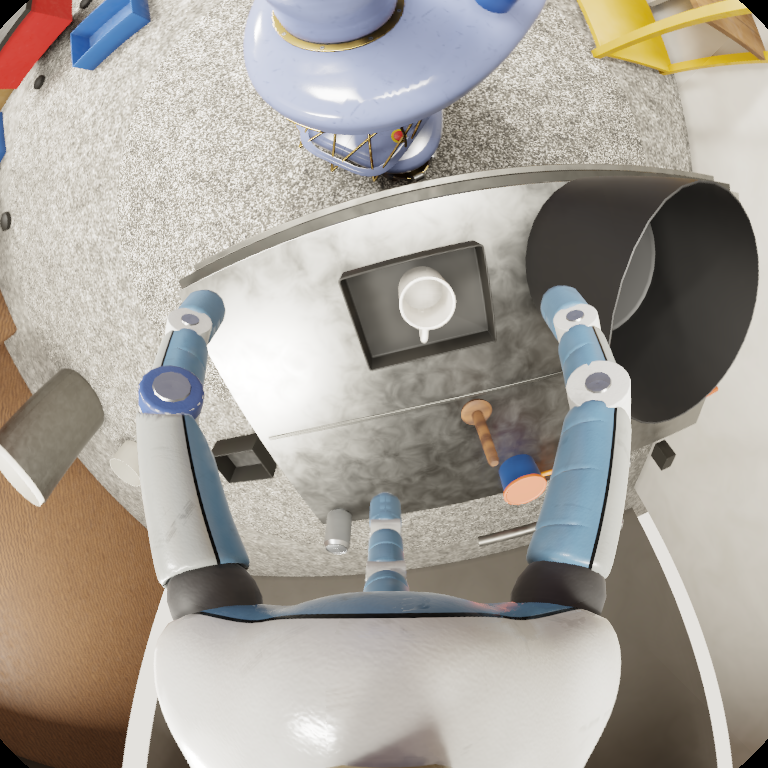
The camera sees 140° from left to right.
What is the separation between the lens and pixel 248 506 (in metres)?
2.171

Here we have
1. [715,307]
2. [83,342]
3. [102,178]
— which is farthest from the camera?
[83,342]

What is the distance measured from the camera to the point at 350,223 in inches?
18.67

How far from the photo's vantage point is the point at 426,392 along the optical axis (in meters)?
0.663

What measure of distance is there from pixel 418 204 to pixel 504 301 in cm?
23.8

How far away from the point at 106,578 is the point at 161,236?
3246mm

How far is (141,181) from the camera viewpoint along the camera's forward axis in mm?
926

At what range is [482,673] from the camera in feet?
0.064

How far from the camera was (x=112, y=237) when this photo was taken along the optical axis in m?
1.049

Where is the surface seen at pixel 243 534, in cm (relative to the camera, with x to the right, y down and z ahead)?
(-127.6, 136.7, 244.4)

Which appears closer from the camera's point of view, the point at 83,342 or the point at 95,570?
the point at 83,342

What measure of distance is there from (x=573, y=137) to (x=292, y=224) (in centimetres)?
125.0

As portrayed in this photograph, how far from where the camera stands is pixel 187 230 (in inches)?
42.96

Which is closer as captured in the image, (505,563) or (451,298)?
(451,298)

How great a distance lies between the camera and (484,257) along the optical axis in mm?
458

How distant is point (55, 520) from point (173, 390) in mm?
3512

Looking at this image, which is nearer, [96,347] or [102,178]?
[102,178]

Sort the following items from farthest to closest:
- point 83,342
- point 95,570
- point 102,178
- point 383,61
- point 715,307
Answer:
point 95,570, point 83,342, point 102,178, point 715,307, point 383,61

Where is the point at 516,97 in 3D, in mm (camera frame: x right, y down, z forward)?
(523, -1130, 798)

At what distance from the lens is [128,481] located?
179.3 cm

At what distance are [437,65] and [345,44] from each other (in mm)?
110

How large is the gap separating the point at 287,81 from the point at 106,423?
8.488 feet

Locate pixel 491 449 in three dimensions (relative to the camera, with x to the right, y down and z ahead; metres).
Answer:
(0.206, 0.126, 0.573)
